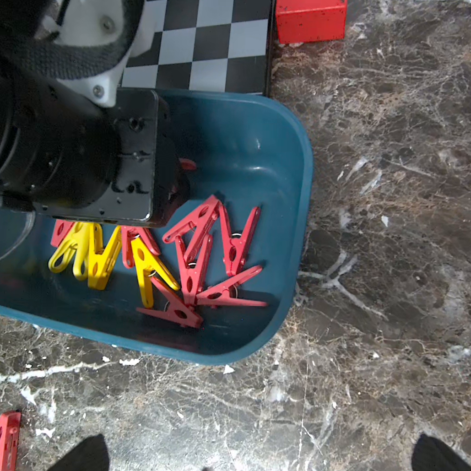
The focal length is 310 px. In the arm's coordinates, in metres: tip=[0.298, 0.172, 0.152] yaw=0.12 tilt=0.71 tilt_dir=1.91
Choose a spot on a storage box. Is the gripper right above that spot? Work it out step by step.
Storage box: at (302, 191)
Going straight down, the gripper lands at: (294, 391)
Gap right in the picture ≈ 0.013 m
Gap up in the picture ≈ 0.114 m
Picture right, in the arm's axes = (cos(yaw), sin(yaw)) = (cos(0.12), sin(0.12)) = (0.993, 0.120)
Picture up, in the arm's axes = (-sin(yaw), cos(yaw)) = (-0.120, 0.993)
Move = gap right * picture right + gap up * picture up = 0.013 * (0.993, 0.120) + 0.114 * (-0.120, 0.993) = (-0.001, 0.115) m
New position = tip + move = (0.298, 0.172) + (-0.001, 0.115) = (0.297, 0.287) m
Distance to move = sqrt((-0.001)^2 + 0.115^2) = 0.115 m
Lined up (within 0.02 m)? 0.115 >= 0.02, so no
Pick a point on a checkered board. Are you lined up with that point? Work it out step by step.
Checkered board: at (203, 43)
Going straight down, the gripper lands at: (294, 391)
Gap right in the picture ≈ -0.070 m
Gap up in the picture ≈ 0.266 m
Picture right, in the arm's axes = (cos(yaw), sin(yaw)) = (cos(0.12), sin(0.12)) = (0.993, 0.120)
Picture up, in the arm's axes = (-sin(yaw), cos(yaw)) = (-0.120, 0.993)
Move = gap right * picture right + gap up * picture up = -0.070 * (0.993, 0.120) + 0.266 * (-0.120, 0.993) = (-0.101, 0.256) m
New position = tip + move = (0.298, 0.172) + (-0.101, 0.256) = (0.197, 0.428) m
Distance to move = sqrt((-0.101)^2 + 0.256^2) = 0.275 m
Lined up (within 0.02 m)? 0.275 >= 0.02, so no
